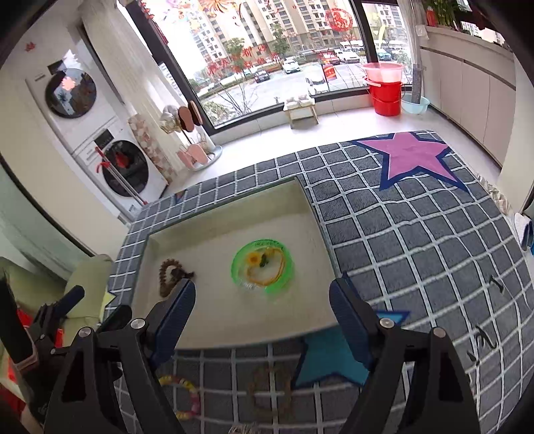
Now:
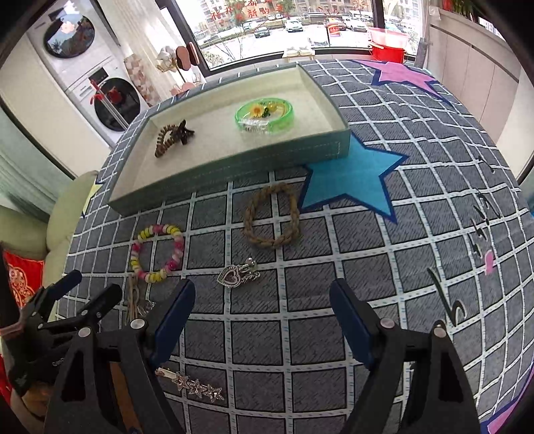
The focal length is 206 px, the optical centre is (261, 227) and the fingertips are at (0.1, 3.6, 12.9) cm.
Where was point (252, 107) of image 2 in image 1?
[248, 255]
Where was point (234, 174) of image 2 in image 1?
[236, 344]
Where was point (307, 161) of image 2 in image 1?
[303, 337]
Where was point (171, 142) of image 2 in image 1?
[173, 282]
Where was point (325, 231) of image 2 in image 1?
[313, 407]
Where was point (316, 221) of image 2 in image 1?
[306, 397]
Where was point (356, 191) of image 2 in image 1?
[345, 369]
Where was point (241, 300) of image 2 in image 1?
out of view
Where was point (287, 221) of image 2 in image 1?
[282, 396]
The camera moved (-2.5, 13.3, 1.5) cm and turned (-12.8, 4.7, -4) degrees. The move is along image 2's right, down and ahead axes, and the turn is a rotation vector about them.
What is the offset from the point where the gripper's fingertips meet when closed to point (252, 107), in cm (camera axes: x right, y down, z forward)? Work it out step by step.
In image 1: (248, 255)
Lens distortion: too large to triangulate
Estimated depth ≈ 23.8 cm
Right of the camera ≈ -1.2 cm
Down from the camera ≈ -15.8 cm
From the fingertips = (right, down, depth) - fingertips = (-1.2, -15.8, 23.8) - (0.1, 3.6, 12.9) = (-1.3, -19.4, 10.9) cm
Between the fingers? no
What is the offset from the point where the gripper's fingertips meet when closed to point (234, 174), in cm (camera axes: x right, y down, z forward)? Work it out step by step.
In image 1: (236, 344)
Lens distortion: too large to triangulate
Estimated depth ≈ 19.7 cm
Right of the camera ≈ -2.7 cm
Down from the camera ≈ -5.3 cm
From the fingertips = (right, down, depth) - fingertips = (-2.7, -5.3, 19.7) - (0.1, 3.6, 12.9) = (-2.8, -8.9, 6.8) cm
Between the fingers? no
